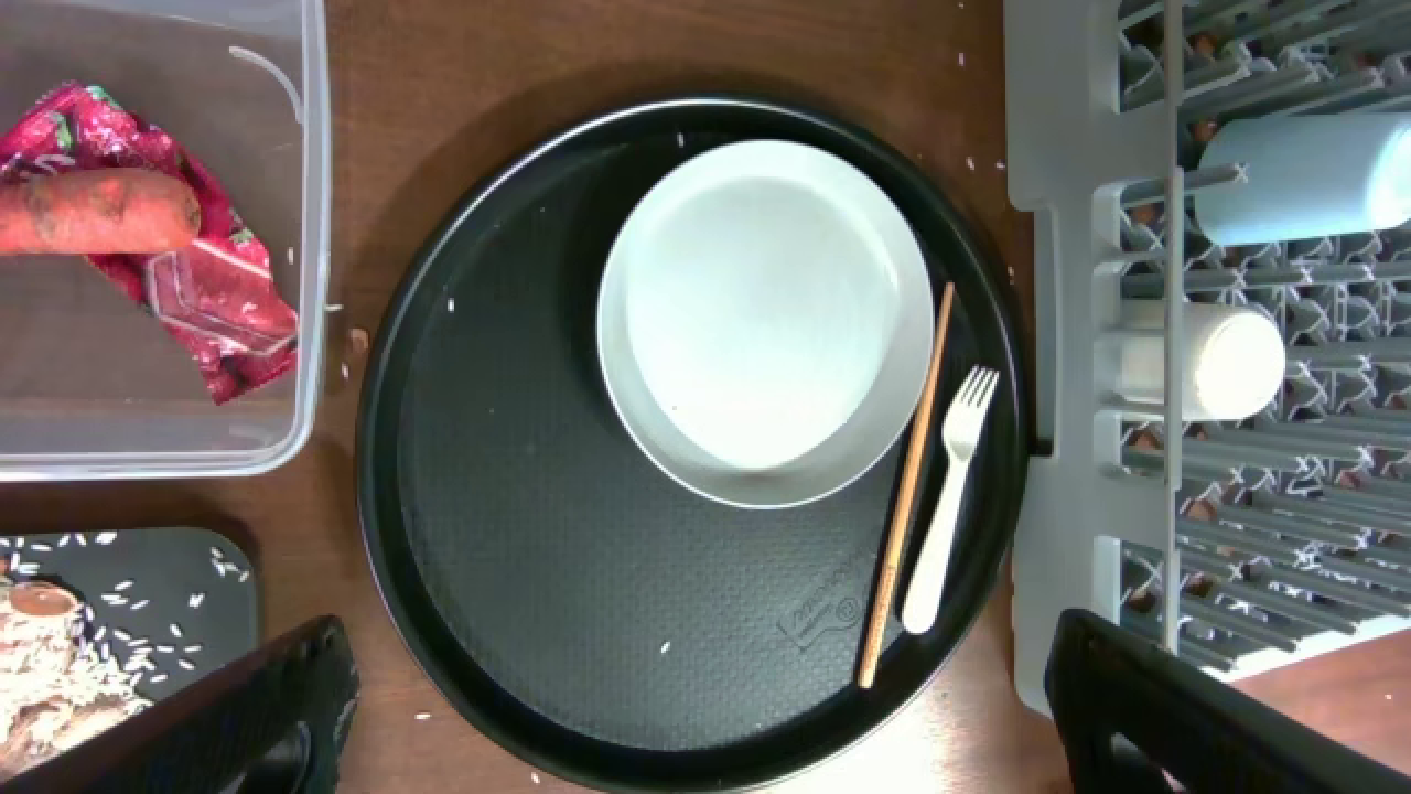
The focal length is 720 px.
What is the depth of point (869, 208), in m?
0.383
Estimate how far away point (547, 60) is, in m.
0.342
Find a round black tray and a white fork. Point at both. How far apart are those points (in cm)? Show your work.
Round black tray: at (629, 616), depth ≈ 37.0 cm
White fork: at (966, 409), depth ≈ 42.1 cm
Difference across the image ≈ 22.0 cm
Depth difference = 42.1 - 37.0 = 5.1 cm
Total distance = √(difference across the image² + depth difference²) = √(22.0² + 5.1²) = 22.6 cm
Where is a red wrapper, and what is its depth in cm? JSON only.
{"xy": [203, 285], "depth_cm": 29.2}
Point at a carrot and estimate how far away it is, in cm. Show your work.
Pixel: (111, 210)
Edges: (99, 171), (100, 252)
Size in the image = √((100 - 99)² + (252 - 171)²) = 81 px
Physical size ≈ 3.0 cm
Depth = focal length · physical size / size in the image = 720 · 3.0 / 81 = 26.7 cm
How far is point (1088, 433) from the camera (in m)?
0.394
